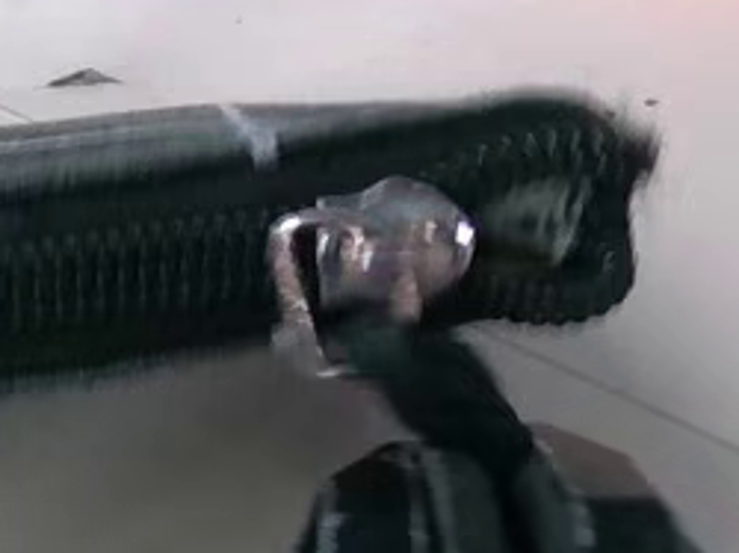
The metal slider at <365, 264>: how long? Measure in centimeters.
~1.6 centimeters

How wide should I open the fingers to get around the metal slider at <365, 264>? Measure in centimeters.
~1.1 centimeters

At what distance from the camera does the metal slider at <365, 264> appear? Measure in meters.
~0.085 meters

